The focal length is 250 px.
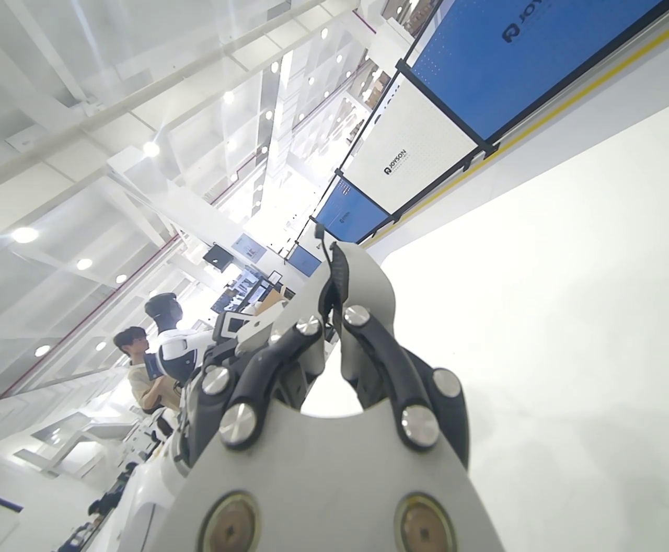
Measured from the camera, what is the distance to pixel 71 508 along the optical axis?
4295 millimetres

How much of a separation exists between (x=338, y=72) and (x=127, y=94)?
655.7 centimetres

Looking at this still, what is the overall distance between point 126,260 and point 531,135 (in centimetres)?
923.3

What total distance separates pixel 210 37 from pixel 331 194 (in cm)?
616.8

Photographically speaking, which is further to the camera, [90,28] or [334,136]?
[334,136]

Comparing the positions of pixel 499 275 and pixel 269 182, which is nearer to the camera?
pixel 499 275

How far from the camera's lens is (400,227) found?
2.962 metres

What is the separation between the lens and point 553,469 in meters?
0.164

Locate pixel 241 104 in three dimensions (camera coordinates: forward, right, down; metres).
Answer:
(6.827, -2.843, -4.690)

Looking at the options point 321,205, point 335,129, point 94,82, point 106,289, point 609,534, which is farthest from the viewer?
point 335,129

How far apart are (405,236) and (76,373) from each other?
972.0 cm

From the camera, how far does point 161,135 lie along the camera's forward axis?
528.6cm

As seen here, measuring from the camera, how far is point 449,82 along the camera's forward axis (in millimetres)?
1925

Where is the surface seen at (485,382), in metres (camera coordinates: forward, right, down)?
(0.240, 0.150, 0.120)

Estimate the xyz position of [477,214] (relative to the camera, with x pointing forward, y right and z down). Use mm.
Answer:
(448, 266, -96)

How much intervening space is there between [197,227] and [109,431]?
565.1 centimetres

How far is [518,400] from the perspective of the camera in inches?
8.15

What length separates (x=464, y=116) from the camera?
2.050m

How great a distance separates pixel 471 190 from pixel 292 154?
23.387 feet

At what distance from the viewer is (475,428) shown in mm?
221

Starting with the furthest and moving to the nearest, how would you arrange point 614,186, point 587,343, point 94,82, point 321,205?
point 94,82, point 321,205, point 614,186, point 587,343

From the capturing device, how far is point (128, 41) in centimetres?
468.6

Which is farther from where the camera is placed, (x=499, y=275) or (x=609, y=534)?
(x=499, y=275)
